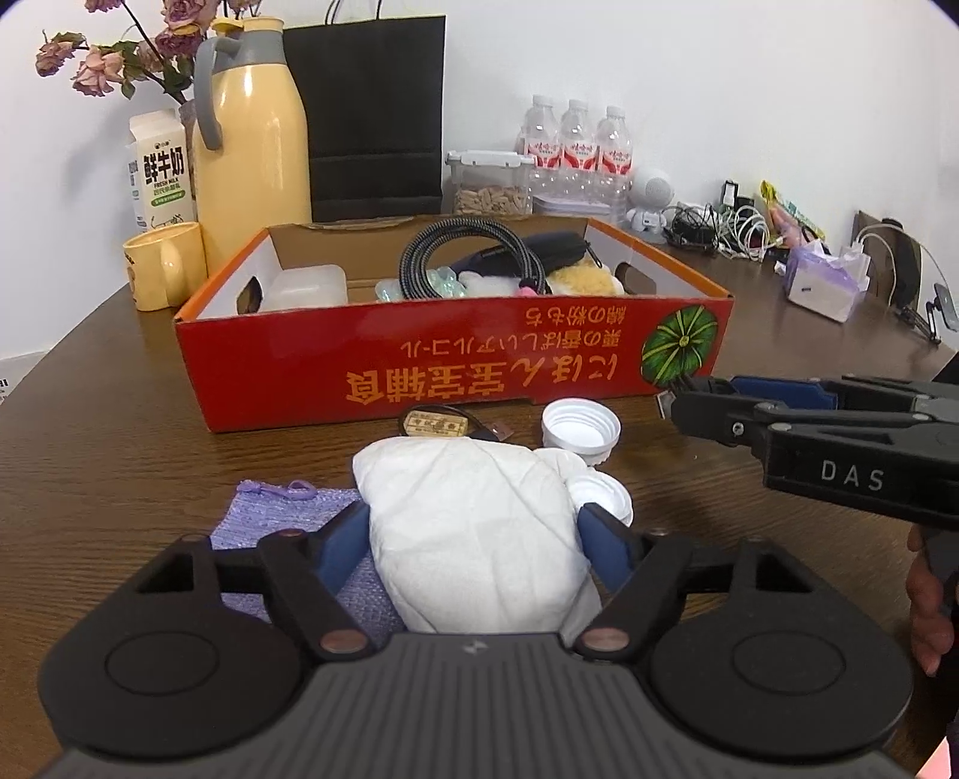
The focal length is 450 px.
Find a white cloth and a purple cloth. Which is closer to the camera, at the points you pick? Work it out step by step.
White cloth: at (474, 542), depth ≈ 13.7 cm
Purple cloth: at (261, 509), depth ≈ 17.3 cm
Comparison: 13.7 < 17.3
Answer: white cloth
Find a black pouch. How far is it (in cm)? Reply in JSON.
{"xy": [367, 79], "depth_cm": 46.5}
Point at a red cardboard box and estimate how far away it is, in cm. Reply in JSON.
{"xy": [367, 358], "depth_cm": 22.0}
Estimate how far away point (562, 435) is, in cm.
21.8
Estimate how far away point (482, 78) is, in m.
0.57
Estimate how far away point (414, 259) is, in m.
0.27
